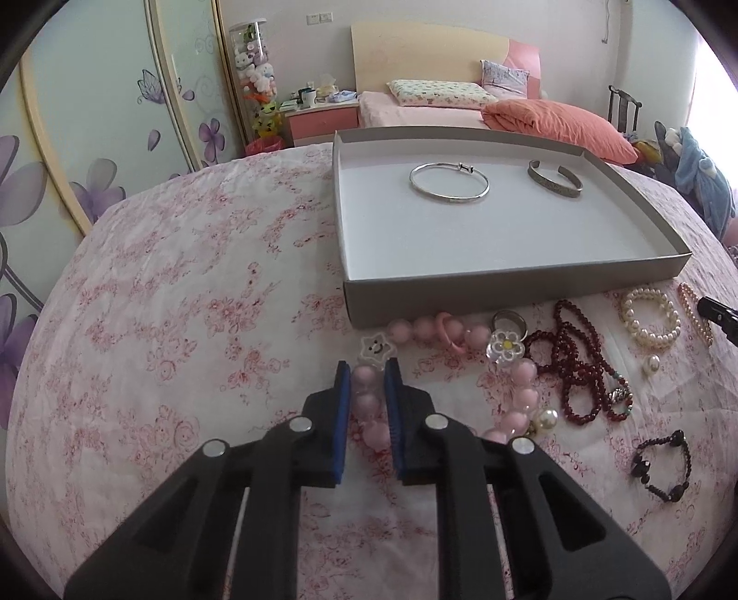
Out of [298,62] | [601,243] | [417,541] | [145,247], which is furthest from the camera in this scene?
[298,62]

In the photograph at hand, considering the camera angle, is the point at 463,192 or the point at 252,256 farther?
the point at 463,192

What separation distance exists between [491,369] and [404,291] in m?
0.058

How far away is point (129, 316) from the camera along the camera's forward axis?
0.517 feet

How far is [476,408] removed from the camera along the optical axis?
0.116 meters

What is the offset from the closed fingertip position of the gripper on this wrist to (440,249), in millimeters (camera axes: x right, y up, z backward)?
(47, 68, -46)

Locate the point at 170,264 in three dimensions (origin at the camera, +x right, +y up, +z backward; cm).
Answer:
(-16.0, 3.0, -18.8)

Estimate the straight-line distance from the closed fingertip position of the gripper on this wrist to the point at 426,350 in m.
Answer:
0.032

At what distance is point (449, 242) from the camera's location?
18.1 cm

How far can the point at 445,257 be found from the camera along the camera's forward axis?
0.172m

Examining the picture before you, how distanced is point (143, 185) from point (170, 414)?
3.717 ft

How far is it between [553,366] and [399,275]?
10.1 centimetres

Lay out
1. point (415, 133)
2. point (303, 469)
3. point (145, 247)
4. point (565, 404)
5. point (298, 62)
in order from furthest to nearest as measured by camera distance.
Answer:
point (298, 62), point (415, 133), point (145, 247), point (565, 404), point (303, 469)

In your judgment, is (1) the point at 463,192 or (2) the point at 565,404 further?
(1) the point at 463,192

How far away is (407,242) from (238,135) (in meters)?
2.146

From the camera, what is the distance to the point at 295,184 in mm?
244

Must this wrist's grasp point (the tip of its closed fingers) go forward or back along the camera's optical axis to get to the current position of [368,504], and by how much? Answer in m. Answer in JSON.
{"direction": "back", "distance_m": 0.038}

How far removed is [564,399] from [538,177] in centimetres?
22.8

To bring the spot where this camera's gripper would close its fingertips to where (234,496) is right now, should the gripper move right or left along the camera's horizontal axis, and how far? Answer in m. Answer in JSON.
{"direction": "left", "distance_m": 0.034}

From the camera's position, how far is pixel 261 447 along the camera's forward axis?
62 millimetres

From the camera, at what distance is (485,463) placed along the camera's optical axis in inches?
2.39

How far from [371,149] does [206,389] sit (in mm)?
252

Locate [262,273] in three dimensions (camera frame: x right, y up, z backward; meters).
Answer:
(-0.068, 0.018, -0.174)

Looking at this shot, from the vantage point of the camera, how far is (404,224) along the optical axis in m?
0.194

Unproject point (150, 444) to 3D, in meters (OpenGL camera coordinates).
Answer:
(-0.117, -0.077, -0.103)

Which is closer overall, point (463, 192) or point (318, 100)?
point (463, 192)

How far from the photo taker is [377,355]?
0.133 metres
